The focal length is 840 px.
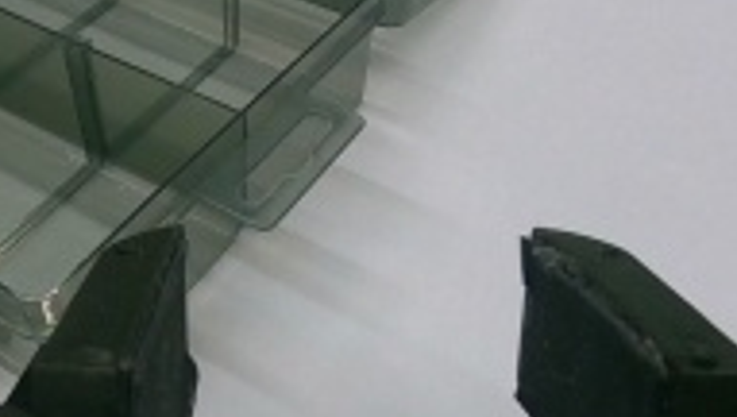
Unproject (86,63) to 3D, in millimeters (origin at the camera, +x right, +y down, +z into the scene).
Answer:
(-69, -36, 202)

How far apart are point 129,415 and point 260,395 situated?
0.368ft

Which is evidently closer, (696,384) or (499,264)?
(696,384)

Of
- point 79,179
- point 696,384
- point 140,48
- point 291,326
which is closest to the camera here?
point 696,384

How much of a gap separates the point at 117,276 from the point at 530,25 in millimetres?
223

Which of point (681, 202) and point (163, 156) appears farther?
point (681, 202)

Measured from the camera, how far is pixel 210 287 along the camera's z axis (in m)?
0.200

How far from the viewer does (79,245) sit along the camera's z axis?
204 mm

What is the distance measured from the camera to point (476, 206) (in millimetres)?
226

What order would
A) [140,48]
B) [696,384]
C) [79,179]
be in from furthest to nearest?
[140,48]
[79,179]
[696,384]

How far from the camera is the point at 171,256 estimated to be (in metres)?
0.094

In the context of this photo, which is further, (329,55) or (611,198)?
(611,198)

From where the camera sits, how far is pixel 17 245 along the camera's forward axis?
0.663ft

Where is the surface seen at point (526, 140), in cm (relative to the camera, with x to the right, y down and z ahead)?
(4.5, -1.9, 24.7)

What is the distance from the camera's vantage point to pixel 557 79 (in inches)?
10.53

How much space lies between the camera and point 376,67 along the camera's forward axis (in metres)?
0.264

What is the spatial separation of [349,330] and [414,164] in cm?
6.0

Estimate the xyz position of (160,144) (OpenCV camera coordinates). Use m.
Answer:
(-0.052, -0.016, 0.206)

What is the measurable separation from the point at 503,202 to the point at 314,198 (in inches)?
1.99

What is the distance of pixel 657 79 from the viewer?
0.271 metres

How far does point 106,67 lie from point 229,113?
3.8 centimetres

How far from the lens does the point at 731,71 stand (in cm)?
27.7

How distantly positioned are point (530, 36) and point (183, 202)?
15.3cm
